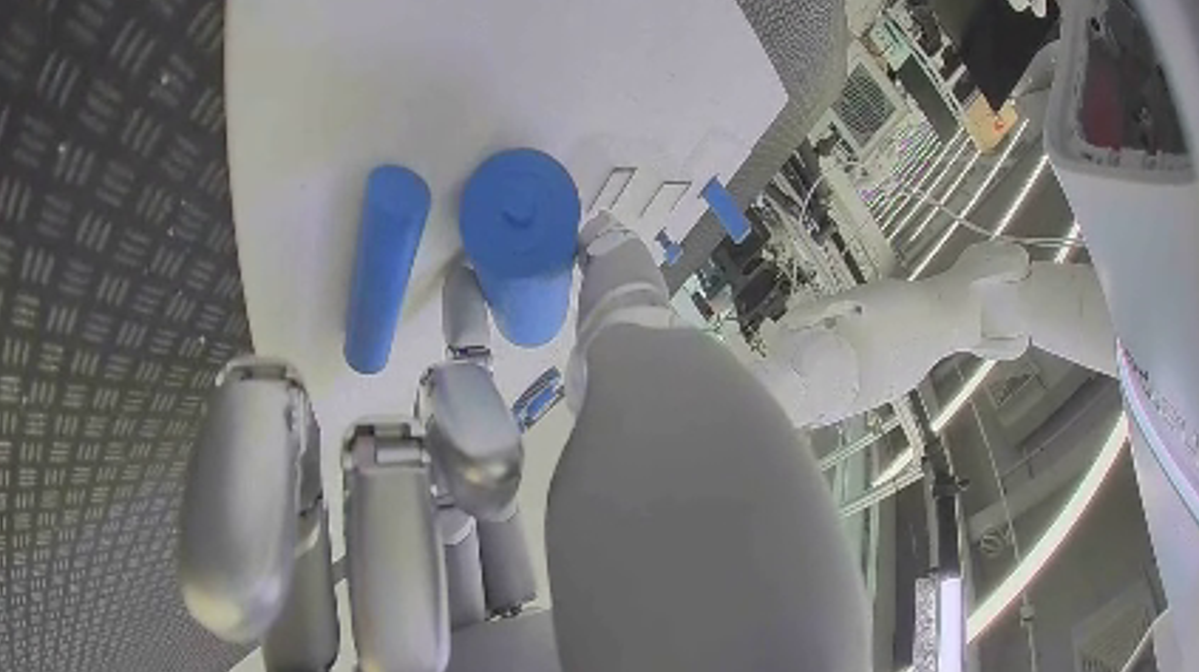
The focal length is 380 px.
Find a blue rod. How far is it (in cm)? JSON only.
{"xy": [386, 265], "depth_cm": 8.5}
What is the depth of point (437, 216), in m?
0.10
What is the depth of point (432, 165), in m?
0.09
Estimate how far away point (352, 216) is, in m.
0.08
